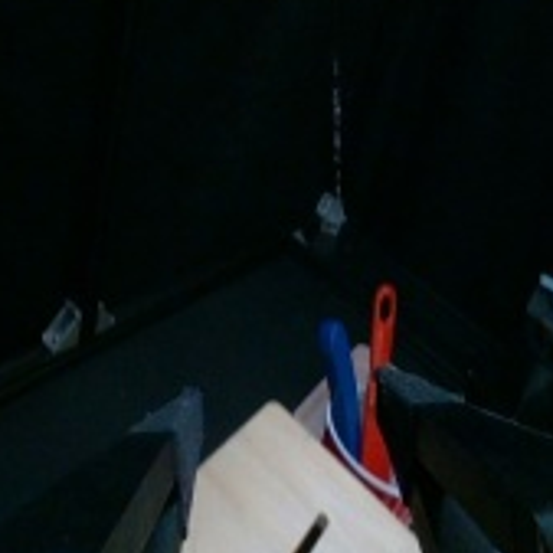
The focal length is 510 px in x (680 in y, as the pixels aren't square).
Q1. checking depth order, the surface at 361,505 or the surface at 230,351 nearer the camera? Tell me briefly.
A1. The surface at 361,505 is closest.

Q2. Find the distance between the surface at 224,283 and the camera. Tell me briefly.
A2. Looks like 743 mm.

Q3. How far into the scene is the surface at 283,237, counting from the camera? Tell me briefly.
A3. The depth is 865 mm.

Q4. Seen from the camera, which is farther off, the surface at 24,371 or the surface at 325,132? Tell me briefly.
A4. Farther: the surface at 325,132

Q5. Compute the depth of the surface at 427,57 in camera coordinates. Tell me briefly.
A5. That's 872 mm.

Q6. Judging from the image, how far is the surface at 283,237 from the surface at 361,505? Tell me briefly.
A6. Somewhere around 547 mm.

